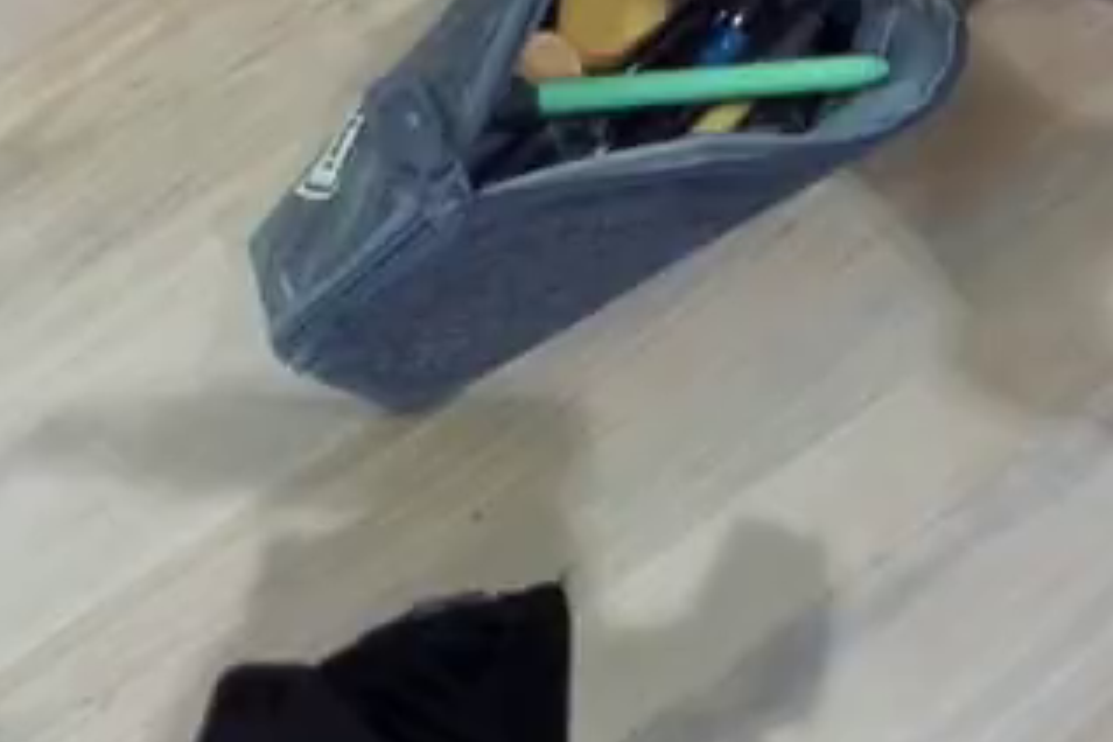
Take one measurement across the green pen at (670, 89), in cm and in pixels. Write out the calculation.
True size ≈ 11.1 cm
Edges: (536, 101), (888, 70)
Size in pixels = √((888 − 536)² + (101 − 70)²) = 353 px
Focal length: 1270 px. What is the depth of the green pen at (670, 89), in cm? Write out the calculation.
Depth = focal length × true size / size in pixels = 1270 × 11.1 / 353 = 39.9 cm
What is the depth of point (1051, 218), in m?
0.463
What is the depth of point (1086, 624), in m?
0.467
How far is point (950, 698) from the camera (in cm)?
45.8
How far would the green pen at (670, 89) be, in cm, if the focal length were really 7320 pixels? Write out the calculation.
Depth = focal length × true size / size in pixels = 7320 × 11.1 / 353 = 230.2 cm
